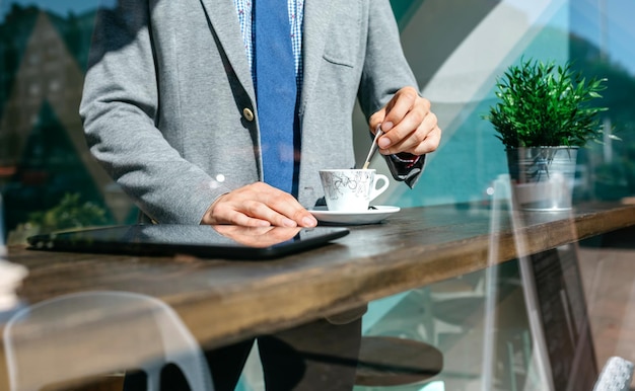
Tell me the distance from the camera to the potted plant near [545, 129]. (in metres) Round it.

1.4 meters

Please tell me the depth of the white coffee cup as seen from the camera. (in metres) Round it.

1.1 meters

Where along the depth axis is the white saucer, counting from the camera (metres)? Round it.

1.1 meters

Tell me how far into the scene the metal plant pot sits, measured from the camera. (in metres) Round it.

1.4 meters

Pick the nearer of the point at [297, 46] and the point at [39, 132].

The point at [39, 132]

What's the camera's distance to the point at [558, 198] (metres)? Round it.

1.4 meters

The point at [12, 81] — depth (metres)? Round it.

1.1 meters

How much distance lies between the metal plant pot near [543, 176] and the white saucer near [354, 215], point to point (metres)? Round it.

0.5 meters

